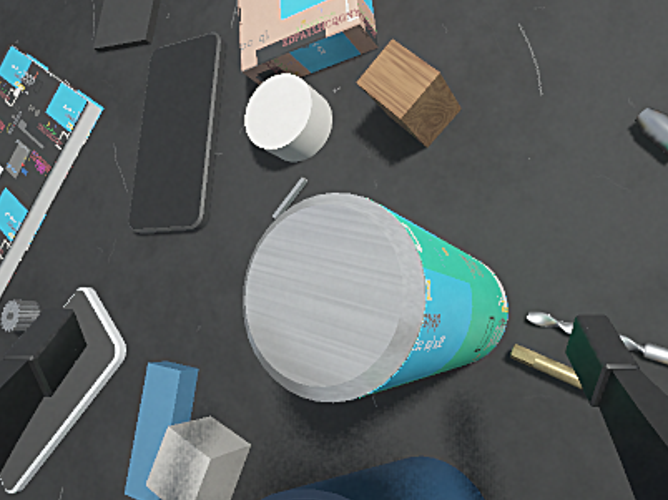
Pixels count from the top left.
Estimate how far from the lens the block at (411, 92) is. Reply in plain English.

Looking through the camera, the block at (411, 92) is about 21.9 cm away.

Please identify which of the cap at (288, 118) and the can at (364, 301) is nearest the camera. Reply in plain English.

In this photo, of the cap at (288, 118) and the can at (364, 301), the one closer to the camera is the can.

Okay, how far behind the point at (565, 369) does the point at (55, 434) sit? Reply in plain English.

The point at (55, 434) is more remote from the camera than the point at (565, 369) by 14.8 cm.

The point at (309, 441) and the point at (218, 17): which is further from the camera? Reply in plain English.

Comparing the point at (309, 441) with the point at (218, 17), the object at greater depth is the point at (218, 17).

